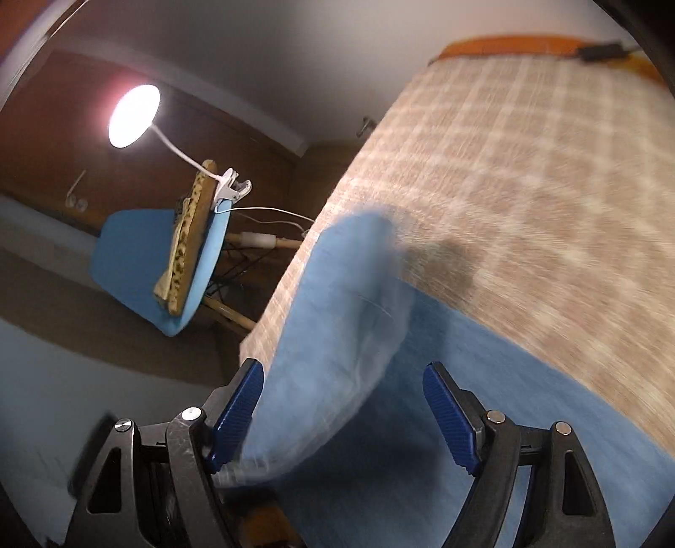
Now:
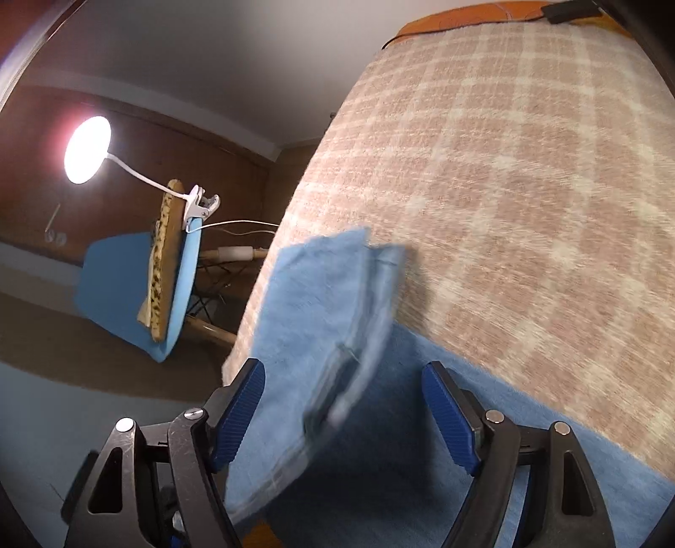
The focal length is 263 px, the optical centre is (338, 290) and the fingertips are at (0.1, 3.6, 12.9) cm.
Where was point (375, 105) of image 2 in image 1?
[422, 116]
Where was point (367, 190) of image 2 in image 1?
[412, 190]
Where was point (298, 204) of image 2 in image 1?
[341, 196]
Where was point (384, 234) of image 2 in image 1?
[428, 228]
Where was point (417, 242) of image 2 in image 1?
[456, 237]
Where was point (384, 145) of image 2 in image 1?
[430, 153]
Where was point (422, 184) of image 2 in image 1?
[463, 190]
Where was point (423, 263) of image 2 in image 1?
[461, 254]
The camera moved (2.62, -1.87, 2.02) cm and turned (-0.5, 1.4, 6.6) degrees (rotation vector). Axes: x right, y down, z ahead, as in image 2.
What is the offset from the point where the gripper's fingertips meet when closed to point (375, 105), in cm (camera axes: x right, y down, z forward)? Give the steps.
Match in image 1: (422, 116)
Lens distortion: too large to triangulate
Depth ≈ 20.7 cm
Right of the camera ≈ 3.6 cm
Down from the camera ≈ -18.0 cm
Offset = (right, down, depth) - fingertips = (3.6, -18.0, 20.7) - (0.1, 3.6, 12.9) = (3.5, -21.6, 7.8) cm
Between the fingers? no
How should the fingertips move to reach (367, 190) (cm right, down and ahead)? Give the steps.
Match in image 1: (412, 190)
Lens distortion: too large to triangulate
Depth ≈ 18.7 cm
Right of the camera ≈ 2.1 cm
Down from the camera ≈ -7.5 cm
Offset = (right, down, depth) - fingertips = (2.1, -7.5, 18.7) - (0.1, 3.6, 12.9) = (2.0, -11.1, 5.8) cm
Between the fingers? no
